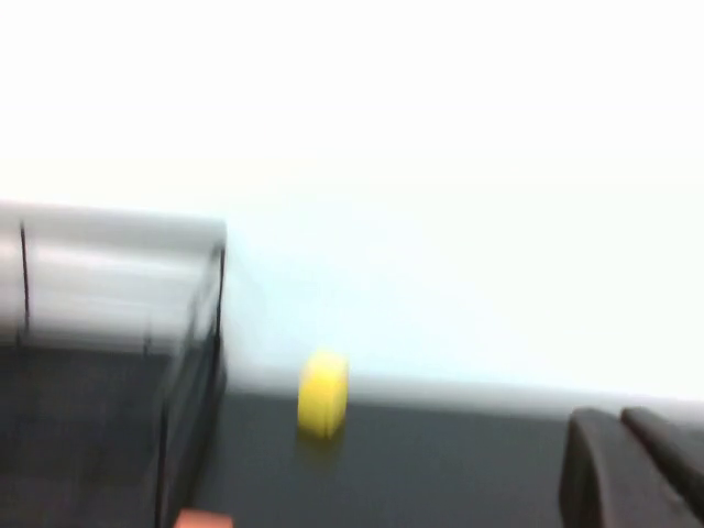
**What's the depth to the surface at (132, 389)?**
61.9 cm

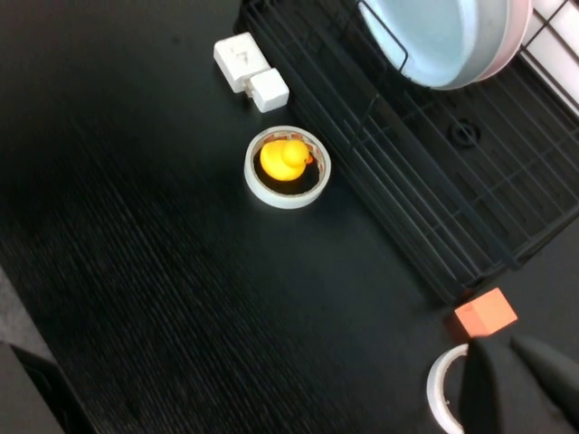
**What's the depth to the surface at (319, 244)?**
57.7 cm

